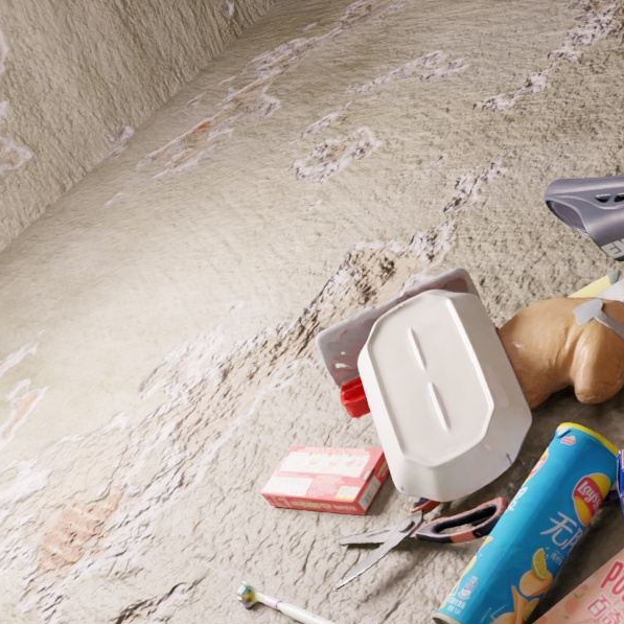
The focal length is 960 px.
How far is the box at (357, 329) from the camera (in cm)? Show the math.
Edge pixels: (327, 371), (478, 294)
True span ≈ 19.6 cm
Apparent span = sqrt((478 - 327)^2 + (371 - 294)^2) = 169 px
Distance = focal length * true span / apparent span = 960 * 19.6 / 169 = 111.3 cm
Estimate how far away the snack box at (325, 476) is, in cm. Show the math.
Edge pixels: (270, 476), (384, 481)
True span ≈ 13.0 cm
Apparent span = sqrt((384 - 270)^2 + (481 - 476)^2) = 114 px
Distance = focal length * true span / apparent span = 960 * 13.0 / 114 = 109.5 cm
